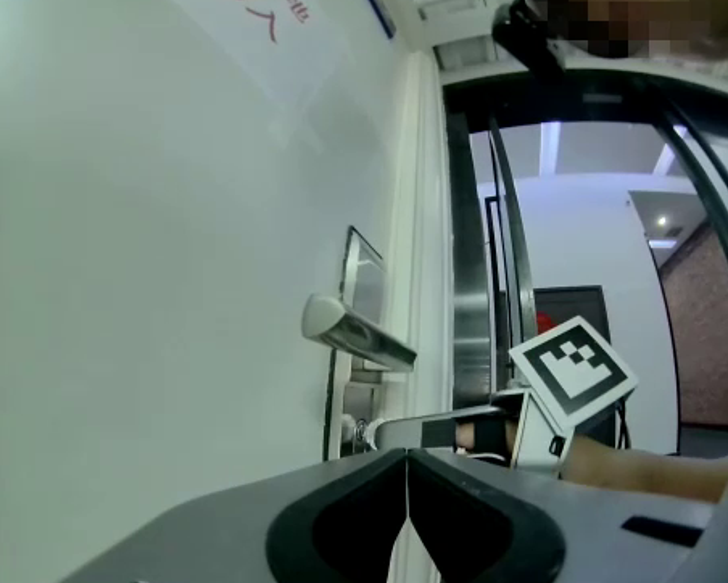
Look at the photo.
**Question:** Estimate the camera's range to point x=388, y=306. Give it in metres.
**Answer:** 0.289 metres

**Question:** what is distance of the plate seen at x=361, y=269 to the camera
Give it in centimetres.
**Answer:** 25.1 centimetres

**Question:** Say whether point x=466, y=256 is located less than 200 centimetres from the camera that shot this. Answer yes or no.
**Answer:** Yes

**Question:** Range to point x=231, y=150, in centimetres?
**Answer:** 14.1 centimetres

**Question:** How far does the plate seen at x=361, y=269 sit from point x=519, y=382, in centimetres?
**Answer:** 17.8 centimetres

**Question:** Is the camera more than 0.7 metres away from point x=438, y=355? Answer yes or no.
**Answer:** No

